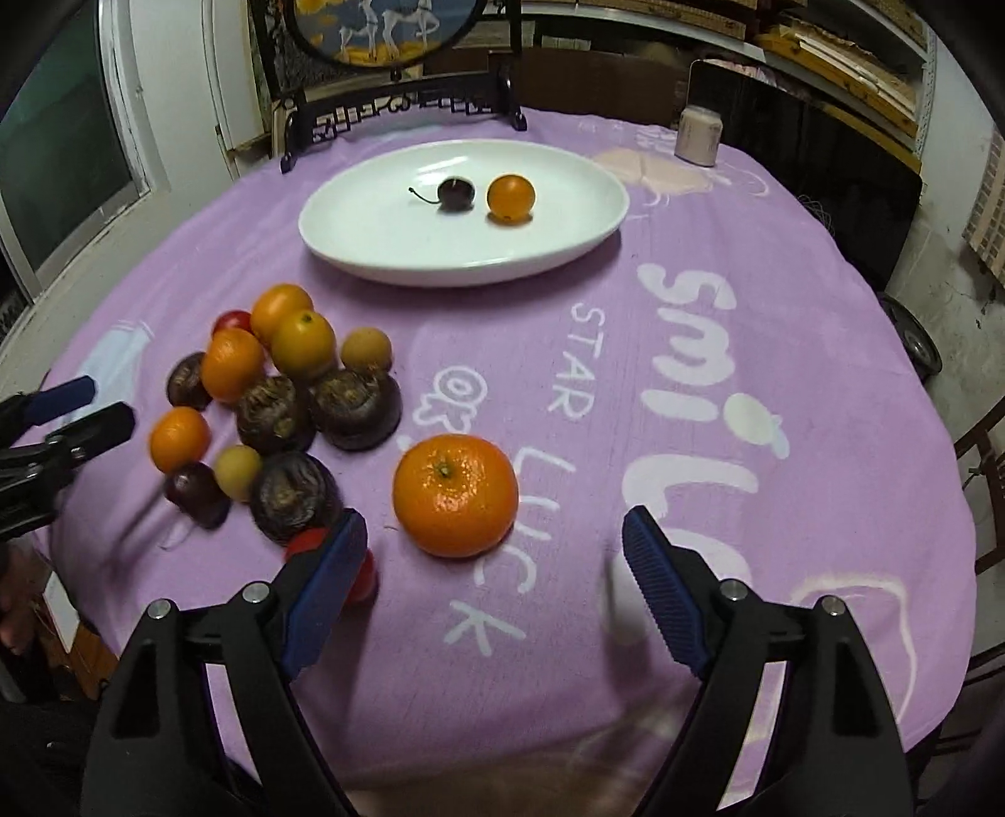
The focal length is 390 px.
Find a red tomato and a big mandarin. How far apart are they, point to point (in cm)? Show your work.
Red tomato: pixel (368, 575), depth ≈ 11.8 cm
Big mandarin: pixel (456, 494), depth ≈ 12.2 cm
Gap across the image ≈ 4.2 cm
Depth gap = 12.2 − 11.8 = 0.4 cm
Total distance = √(gap across the image² + depth gap²) = √(4.2² + 0.4²) = 4.2 cm
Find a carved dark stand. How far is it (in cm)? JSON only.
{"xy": [402, 110], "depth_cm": 48.0}
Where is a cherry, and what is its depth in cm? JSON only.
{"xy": [456, 193], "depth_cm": 26.6}
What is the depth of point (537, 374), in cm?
19.0
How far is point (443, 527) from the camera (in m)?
0.120
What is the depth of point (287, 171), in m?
0.445
